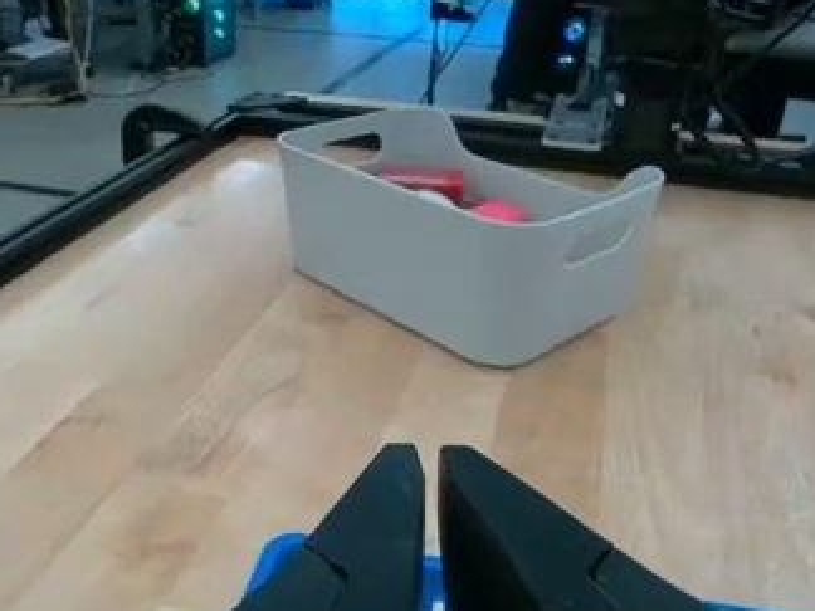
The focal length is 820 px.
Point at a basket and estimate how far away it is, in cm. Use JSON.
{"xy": [489, 285], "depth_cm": 39.1}
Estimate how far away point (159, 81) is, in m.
4.638
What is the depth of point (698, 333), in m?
0.455
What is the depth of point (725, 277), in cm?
51.9
